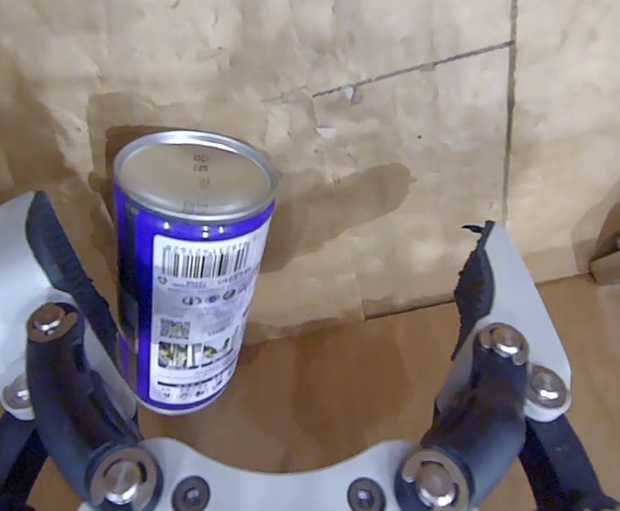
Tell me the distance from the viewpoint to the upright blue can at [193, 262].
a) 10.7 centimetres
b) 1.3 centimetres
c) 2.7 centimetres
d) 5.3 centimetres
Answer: a
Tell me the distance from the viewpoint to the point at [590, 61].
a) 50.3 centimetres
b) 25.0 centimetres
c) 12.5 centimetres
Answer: c
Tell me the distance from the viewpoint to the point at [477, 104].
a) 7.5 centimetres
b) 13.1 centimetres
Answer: b
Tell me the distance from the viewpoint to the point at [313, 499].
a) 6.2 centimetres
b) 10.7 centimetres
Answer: a
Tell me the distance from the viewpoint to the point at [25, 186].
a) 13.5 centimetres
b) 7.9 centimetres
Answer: a
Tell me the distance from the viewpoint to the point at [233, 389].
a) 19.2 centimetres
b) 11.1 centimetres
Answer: a
